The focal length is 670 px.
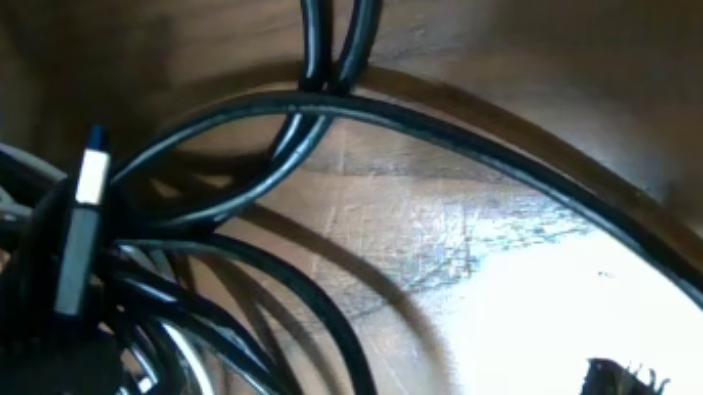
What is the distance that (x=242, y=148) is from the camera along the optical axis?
0.483ft

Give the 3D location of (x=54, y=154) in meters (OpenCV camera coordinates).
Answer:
(-0.078, -0.011, 0.177)

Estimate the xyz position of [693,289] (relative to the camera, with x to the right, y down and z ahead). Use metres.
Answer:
(0.057, 0.015, 0.108)

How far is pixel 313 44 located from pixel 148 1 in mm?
44

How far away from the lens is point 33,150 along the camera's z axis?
7.09 inches

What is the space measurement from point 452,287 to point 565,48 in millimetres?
51

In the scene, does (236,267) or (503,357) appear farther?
(236,267)

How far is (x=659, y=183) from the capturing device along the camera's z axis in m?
0.109

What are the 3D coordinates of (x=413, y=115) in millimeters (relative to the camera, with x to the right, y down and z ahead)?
(12, -15, 122)

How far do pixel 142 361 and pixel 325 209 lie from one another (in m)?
0.060

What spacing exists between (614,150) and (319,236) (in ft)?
0.209

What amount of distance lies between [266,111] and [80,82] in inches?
2.32

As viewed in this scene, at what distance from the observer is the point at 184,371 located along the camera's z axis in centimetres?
16.9

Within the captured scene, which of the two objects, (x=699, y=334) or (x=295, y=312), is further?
(x=295, y=312)

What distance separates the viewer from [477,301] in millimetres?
132

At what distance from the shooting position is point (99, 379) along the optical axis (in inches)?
5.70

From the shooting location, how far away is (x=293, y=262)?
151 millimetres

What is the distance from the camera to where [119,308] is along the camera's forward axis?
0.156 meters

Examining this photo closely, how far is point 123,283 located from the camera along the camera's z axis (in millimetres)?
153

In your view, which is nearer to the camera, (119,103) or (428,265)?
(428,265)

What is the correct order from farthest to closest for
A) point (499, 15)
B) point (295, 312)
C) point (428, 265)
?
point (295, 312), point (428, 265), point (499, 15)

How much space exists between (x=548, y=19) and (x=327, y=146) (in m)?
0.050

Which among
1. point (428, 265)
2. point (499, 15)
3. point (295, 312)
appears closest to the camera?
point (499, 15)
